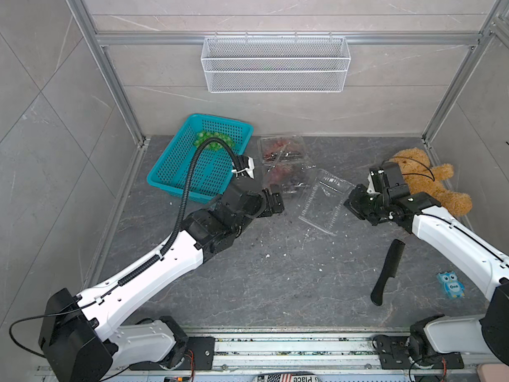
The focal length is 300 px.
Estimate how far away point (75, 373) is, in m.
0.387
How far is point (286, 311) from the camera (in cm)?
81.6
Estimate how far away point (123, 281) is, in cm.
43.5
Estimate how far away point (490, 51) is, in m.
0.937
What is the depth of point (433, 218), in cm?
56.3
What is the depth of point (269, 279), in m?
0.876
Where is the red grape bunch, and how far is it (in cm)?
(285, 151), 108.4 cm
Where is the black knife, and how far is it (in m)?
(376, 296), 0.840 m
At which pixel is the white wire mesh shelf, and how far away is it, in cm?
(295, 56), 93.8 cm
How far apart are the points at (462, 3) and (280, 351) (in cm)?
108.9
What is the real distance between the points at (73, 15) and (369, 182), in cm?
105.5
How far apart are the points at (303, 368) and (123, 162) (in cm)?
94.6
